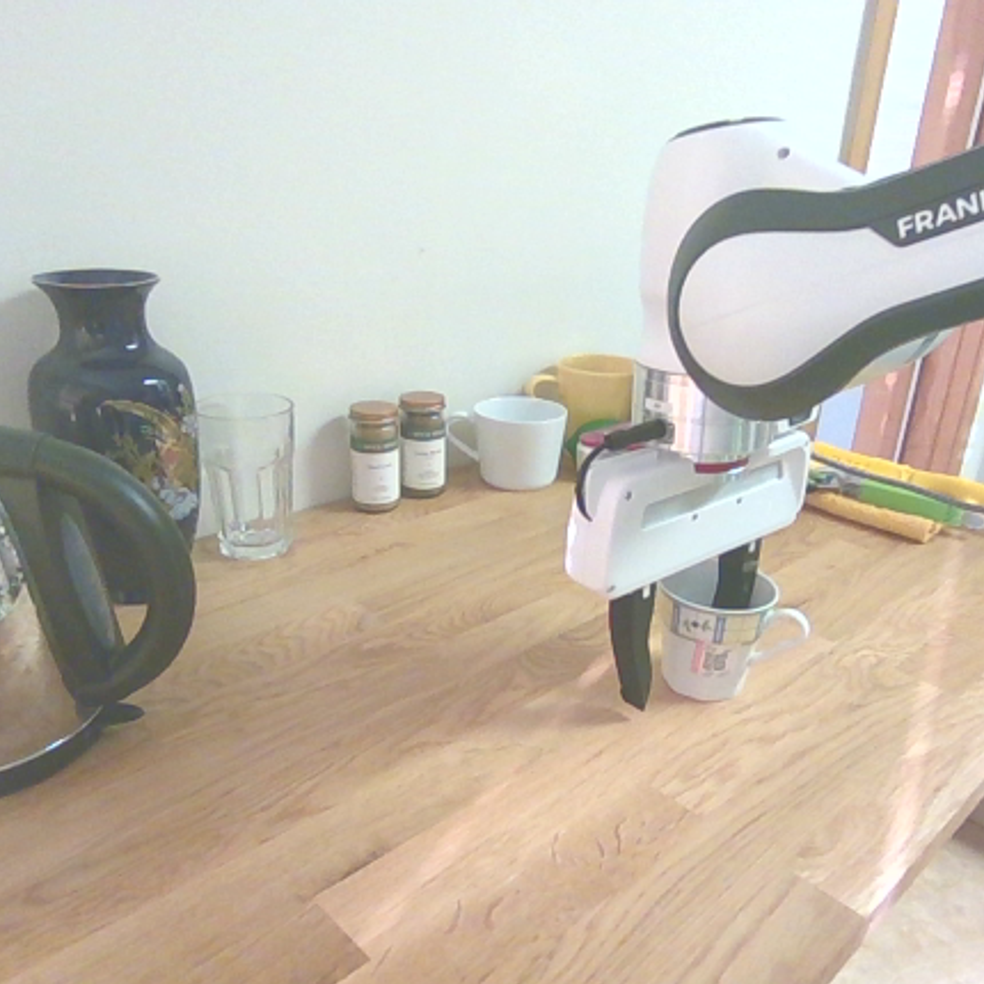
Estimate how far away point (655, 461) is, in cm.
51.2
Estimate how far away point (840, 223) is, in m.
0.345
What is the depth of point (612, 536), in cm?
50.6
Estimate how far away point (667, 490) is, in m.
0.528
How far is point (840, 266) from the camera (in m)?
0.348
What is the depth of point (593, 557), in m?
0.511
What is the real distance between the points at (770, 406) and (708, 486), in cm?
16.2
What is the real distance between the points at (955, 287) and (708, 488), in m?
0.237
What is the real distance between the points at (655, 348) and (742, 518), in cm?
13.7
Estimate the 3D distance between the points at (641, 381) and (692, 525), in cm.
9.5
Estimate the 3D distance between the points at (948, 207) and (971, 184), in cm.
1.0
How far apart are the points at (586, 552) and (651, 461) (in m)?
0.065
